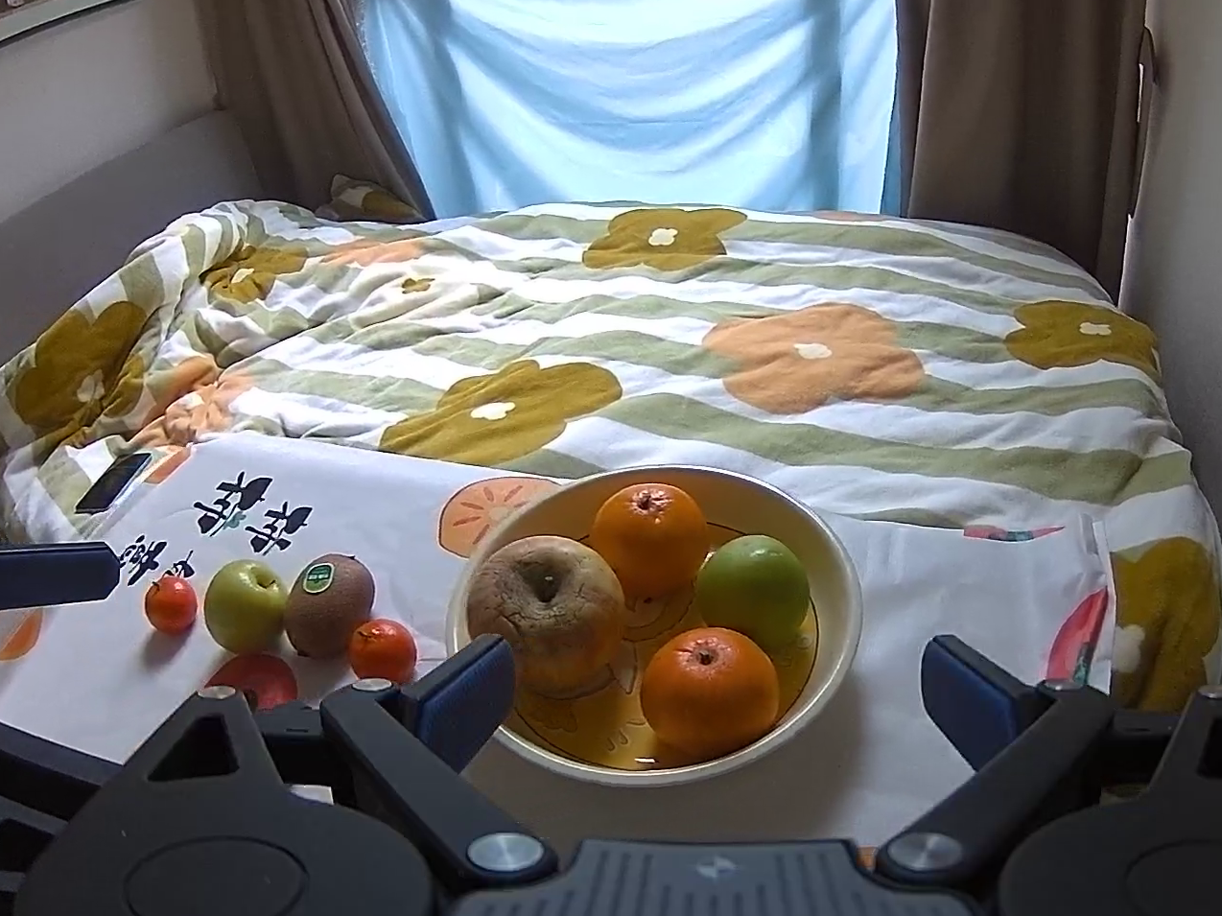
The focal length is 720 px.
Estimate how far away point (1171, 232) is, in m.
1.01
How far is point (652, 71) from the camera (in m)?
1.42
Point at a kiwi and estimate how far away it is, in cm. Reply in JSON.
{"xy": [327, 602], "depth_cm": 34.0}
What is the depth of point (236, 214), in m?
1.21
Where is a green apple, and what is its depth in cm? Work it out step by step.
Pixel: (753, 584)
Opposite edges: (702, 566), (808, 609)
Apparent size = √((808 − 702)² + (609 − 566)²) = 114 px
True size ≈ 5.4 cm
Depth = focal length × true size ÷ apparent size = 720 × 5.4 ÷ 114 = 34.1 cm
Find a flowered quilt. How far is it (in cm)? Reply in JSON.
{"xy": [871, 364], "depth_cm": 88.5}
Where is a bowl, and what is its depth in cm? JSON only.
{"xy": [594, 736], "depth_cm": 30.7}
